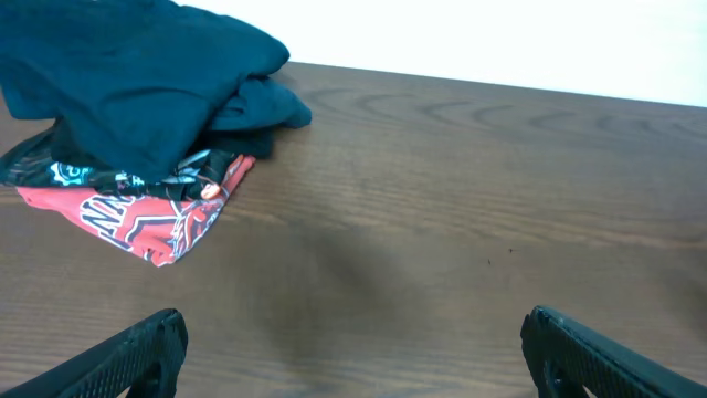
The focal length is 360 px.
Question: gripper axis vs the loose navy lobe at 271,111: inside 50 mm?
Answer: no

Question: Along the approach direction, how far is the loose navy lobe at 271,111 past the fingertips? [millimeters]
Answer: 345 mm

